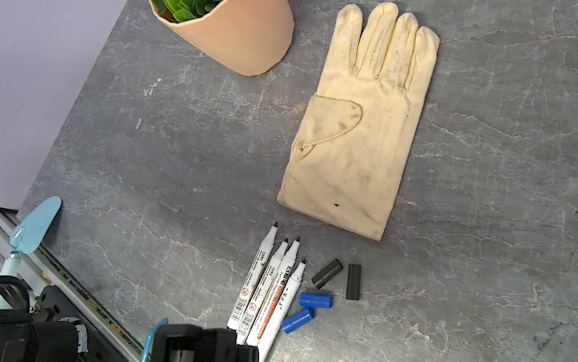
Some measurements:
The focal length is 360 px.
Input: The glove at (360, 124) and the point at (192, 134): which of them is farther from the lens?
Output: The point at (192, 134) is farther.
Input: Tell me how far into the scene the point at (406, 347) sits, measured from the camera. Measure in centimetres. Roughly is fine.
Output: Approximately 32 cm.
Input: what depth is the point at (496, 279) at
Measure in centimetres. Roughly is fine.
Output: Looks like 30 cm.
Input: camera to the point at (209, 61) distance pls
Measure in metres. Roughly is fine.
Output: Looks like 0.56 m.
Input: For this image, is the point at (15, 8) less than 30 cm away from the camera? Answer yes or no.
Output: no
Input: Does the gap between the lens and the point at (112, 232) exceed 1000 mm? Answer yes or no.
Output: no
